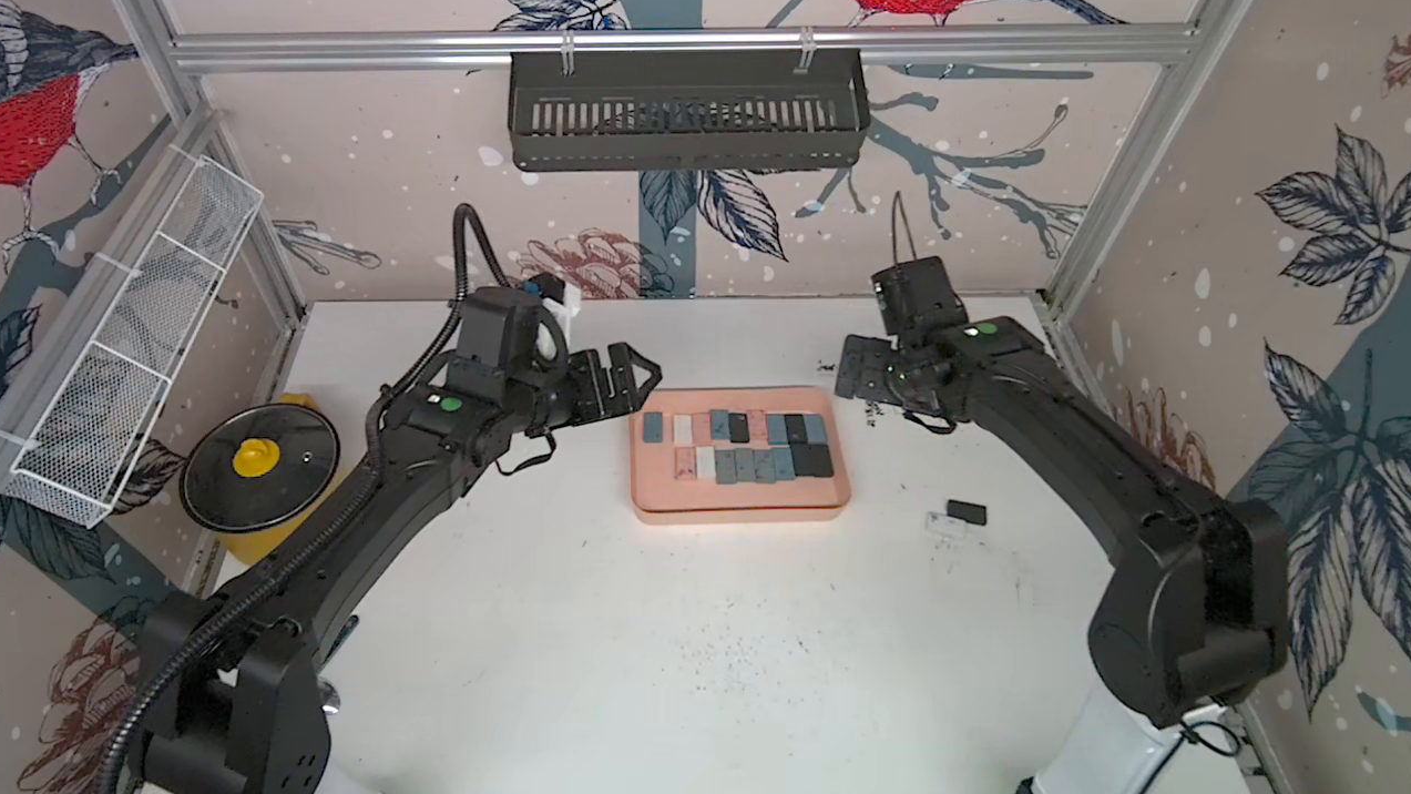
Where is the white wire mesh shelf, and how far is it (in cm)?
(83, 451), 80.1 cm
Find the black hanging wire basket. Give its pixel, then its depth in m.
(594, 116), 1.078 m
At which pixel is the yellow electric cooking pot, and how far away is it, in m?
(251, 470), 0.882 m
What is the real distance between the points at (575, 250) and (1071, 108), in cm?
68.7
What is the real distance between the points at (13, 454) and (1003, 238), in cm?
121.3
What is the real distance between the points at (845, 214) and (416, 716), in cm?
86.2
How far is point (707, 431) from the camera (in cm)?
107.0
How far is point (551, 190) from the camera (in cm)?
113.0
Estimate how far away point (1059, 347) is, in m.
1.20
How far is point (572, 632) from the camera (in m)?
0.90
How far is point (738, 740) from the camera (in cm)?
83.7
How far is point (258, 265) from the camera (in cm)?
118.4
